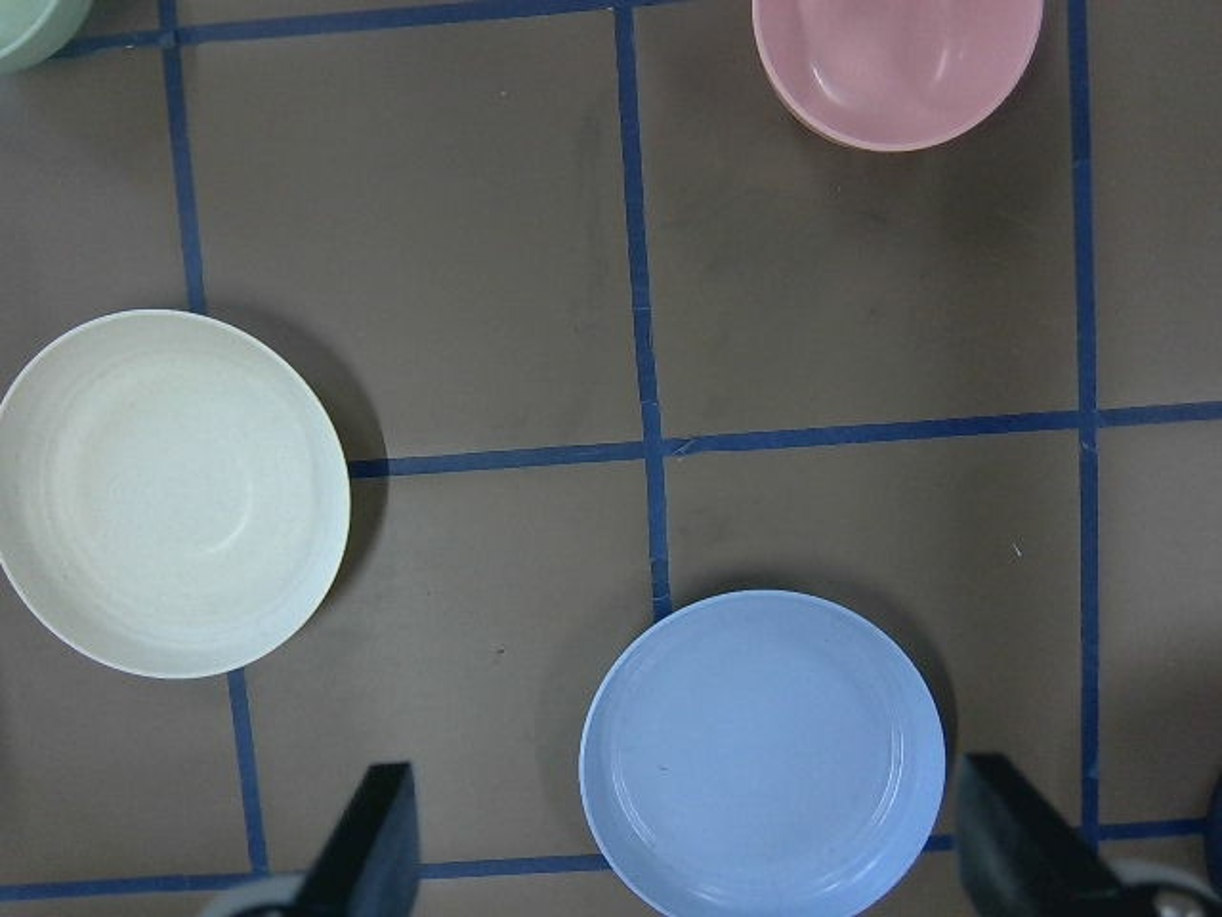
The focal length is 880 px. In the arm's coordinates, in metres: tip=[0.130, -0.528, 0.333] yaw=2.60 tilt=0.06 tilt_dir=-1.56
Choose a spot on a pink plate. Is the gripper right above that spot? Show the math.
Pink plate: at (881, 75)
Going straight down, the gripper lands at: (657, 535)
Gap right in the image ≈ 0.122 m
Gap up in the image ≈ 0.245 m
Image right, in the arm's axes = (cos(yaw), sin(yaw)) = (cos(2.60), sin(2.60)) = (-0.857, 0.516)
Image up, in the arm's axes = (-sin(yaw), cos(yaw)) = (-0.516, -0.857)
Move = gap right * image right + gap up * image up = 0.122 * (-0.857, 0.516) + 0.245 * (-0.516, -0.857) = (-0.231, -0.147) m
Target = tip + move = (0.130, -0.528) + (-0.231, -0.147) = (-0.101, -0.675) m
Length of the move = sqrt((-0.231)^2 + (-0.147)^2) = 0.274 m
Lined up (within 0.02 m)? 0.274 >= 0.02, so no
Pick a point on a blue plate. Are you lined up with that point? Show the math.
Blue plate: at (766, 755)
Going straight down, the gripper lands at: (657, 535)
Gap right in the image ≈ 0.061 m
Gap up in the image ≈ -0.129 m
Image right, in the arm's axes = (cos(yaw), sin(yaw)) = (cos(2.60), sin(2.60)) = (-0.857, 0.516)
Image up, in the arm's axes = (-sin(yaw), cos(yaw)) = (-0.516, -0.857)
Move = gap right * image right + gap up * image up = 0.061 * (-0.857, 0.516) + (-0.129) * (-0.516, -0.857) = (0.014, 0.142) m
Target = tip + move = (0.130, -0.528) + (0.014, 0.142) = (0.144, -0.386) m
Length of the move = sqrt(0.014^2 + 0.142^2) = 0.143 m
Lined up (within 0.02 m)? 0.143 >= 0.02, so no
